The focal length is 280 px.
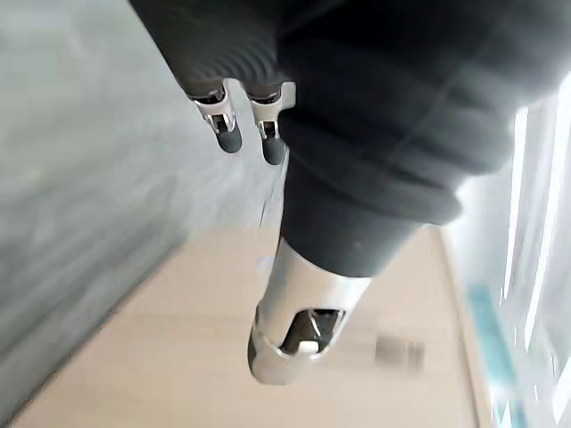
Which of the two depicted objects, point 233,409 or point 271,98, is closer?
point 271,98

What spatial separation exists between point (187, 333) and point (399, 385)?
1.377 feet

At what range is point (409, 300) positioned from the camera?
0.465 meters

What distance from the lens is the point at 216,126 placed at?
0.531ft

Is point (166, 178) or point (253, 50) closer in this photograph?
point (253, 50)

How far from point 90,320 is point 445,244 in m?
0.877

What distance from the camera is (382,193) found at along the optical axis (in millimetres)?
56

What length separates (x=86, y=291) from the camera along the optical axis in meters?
0.730

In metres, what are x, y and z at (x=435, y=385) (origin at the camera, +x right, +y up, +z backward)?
(0.170, -0.185, -0.332)

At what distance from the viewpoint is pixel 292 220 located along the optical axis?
0.067 m

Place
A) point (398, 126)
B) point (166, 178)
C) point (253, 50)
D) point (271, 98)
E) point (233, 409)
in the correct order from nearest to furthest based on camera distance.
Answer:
point (398, 126) < point (253, 50) < point (271, 98) < point (233, 409) < point (166, 178)

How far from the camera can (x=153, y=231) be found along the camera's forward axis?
3.096 feet

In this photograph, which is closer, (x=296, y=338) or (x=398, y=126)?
(x=398, y=126)

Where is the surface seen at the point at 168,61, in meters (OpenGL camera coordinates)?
(-0.039, 0.053, -0.088)

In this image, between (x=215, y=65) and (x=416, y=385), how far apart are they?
389 mm

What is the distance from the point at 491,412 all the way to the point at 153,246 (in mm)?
939

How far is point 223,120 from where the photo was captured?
15.5 cm

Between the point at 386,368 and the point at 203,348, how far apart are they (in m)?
0.328

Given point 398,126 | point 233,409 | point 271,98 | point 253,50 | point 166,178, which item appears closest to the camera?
point 398,126

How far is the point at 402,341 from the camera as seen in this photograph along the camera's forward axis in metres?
0.398

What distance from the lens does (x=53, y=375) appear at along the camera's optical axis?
611 millimetres

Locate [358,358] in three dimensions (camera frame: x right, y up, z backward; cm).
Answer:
(9.3, -18.2, -39.4)

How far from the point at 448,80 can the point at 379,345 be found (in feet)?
1.374
